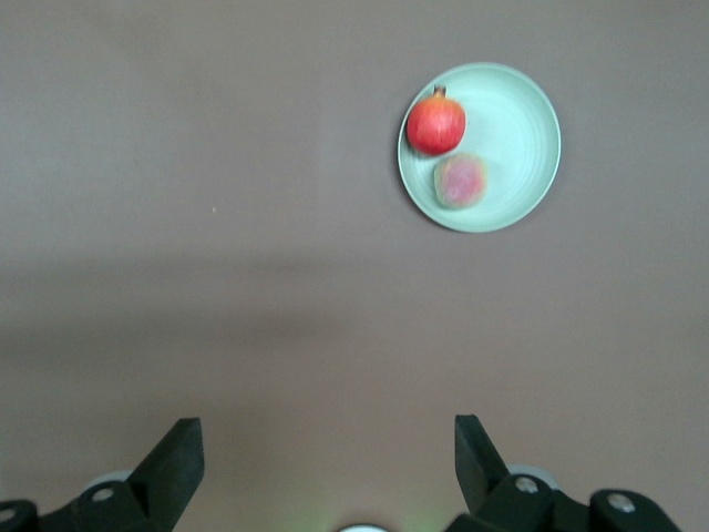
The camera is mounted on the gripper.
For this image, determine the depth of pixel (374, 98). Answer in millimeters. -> Approximately 608 mm.
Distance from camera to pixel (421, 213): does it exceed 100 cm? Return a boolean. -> False
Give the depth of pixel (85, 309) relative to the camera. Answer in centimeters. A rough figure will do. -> Approximately 66 cm.
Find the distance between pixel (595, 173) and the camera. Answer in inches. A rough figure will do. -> Approximately 24 in.
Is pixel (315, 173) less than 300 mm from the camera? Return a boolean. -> False
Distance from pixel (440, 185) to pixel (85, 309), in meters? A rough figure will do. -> Approximately 0.57 m.
